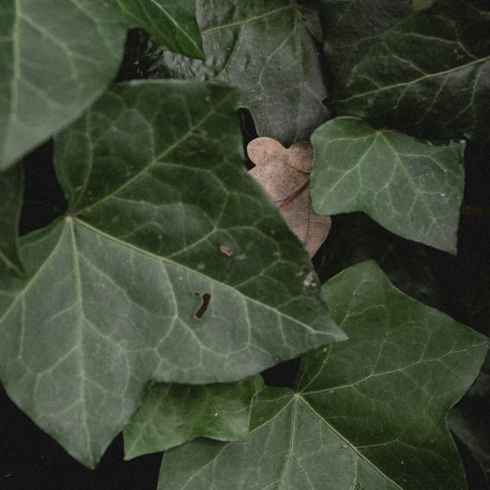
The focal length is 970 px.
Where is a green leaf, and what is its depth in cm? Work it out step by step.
Location: (144, 271)
Edges: (29, 413), (235, 94)
Span in the image = √((235 - 29)² + (413 - 94)²) = 380 px
True span ≈ 6.7 cm
Distance = focal length · true span / span in the image = 970 · 6.7 / 380 = 17.1 cm
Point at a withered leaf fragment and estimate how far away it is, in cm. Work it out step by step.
Location: (289, 188)
Edges: (266, 138), (318, 246)
Span in the image = √((318 - 266)² + (246 - 138)²) = 120 px
True span ≈ 2.5 cm
Distance = focal length · true span / span in the image = 970 · 2.5 / 120 = 20.2 cm
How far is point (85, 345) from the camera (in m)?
0.170
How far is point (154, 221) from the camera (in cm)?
17.3
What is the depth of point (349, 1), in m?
0.196
